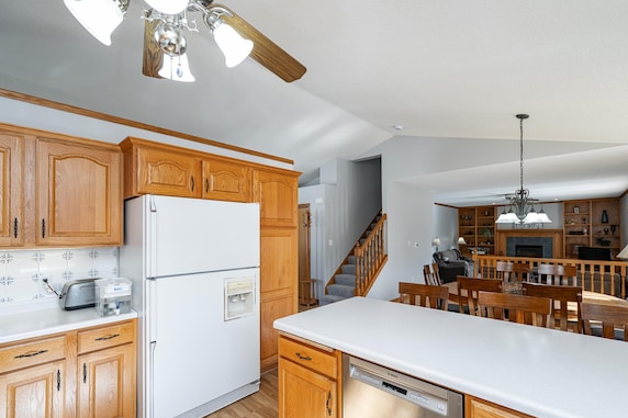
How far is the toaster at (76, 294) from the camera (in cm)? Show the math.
Opposite edges: (59, 296), (95, 296)
Real size ≈ 27.3 cm
Size in the image = 95 - 59 = 36 px
Focal length ≈ 310 px
Depth = focal length · real size / size in the image = 310 · 27.3 / 36 = 235.1 cm
